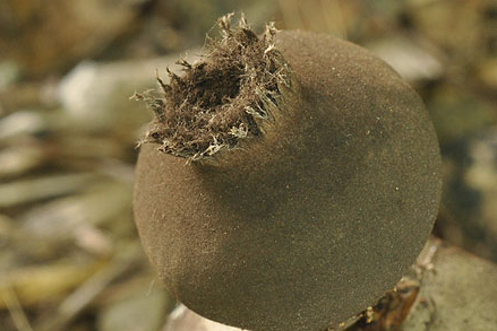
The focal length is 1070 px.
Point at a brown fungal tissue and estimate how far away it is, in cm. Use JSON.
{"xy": [284, 180], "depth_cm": 6.0}
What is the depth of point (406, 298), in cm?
7.3
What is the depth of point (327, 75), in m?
0.062
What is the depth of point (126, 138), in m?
0.120
